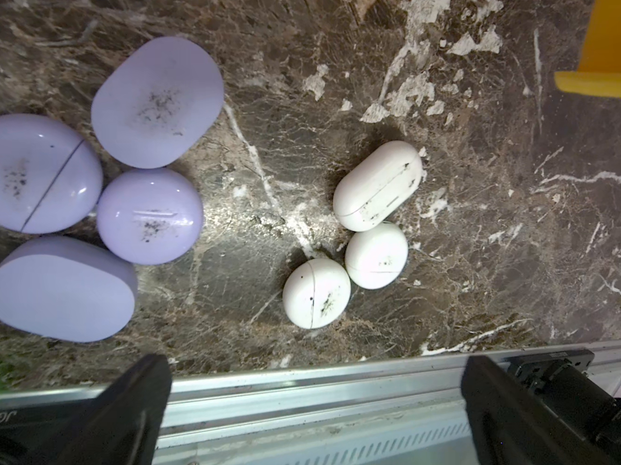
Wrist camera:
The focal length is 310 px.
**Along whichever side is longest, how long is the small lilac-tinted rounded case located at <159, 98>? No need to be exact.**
About 6 cm, I think.

